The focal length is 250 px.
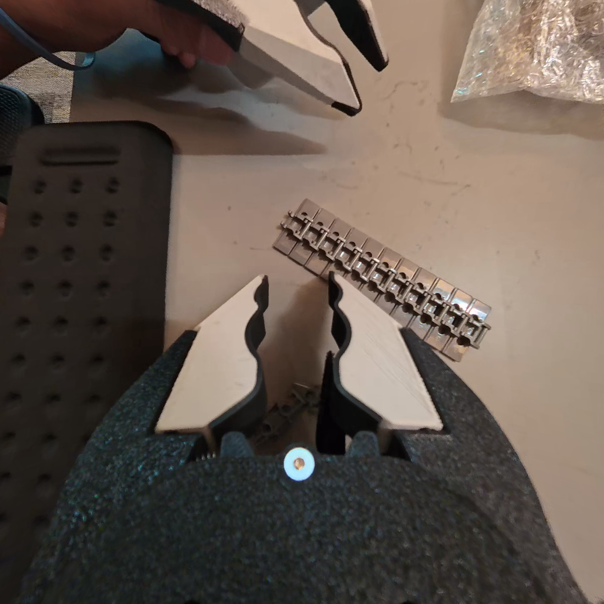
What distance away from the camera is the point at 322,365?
0.515 ft

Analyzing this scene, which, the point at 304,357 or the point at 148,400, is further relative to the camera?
the point at 304,357

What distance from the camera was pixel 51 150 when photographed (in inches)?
6.32

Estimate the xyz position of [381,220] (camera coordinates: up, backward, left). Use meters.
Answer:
(0.052, -0.164, -0.051)

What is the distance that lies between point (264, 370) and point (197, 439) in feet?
0.326

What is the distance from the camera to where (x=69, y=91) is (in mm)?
902

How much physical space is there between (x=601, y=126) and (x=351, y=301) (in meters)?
0.205

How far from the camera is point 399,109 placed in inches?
6.68

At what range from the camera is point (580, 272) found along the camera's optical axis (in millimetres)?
152

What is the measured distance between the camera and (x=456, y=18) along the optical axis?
0.566 ft

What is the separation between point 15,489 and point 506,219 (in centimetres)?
32.6

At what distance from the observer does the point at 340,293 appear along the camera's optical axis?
0.115 meters

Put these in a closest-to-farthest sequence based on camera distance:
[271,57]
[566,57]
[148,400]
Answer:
[148,400] → [271,57] → [566,57]

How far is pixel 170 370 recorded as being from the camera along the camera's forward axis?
3.03 inches

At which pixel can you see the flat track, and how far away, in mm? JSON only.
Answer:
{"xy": [382, 277], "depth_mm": 158}

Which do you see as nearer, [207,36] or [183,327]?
[207,36]

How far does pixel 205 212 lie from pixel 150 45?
13.7cm

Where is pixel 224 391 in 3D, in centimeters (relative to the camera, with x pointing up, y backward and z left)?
(-2.5, -7.1, 2.2)
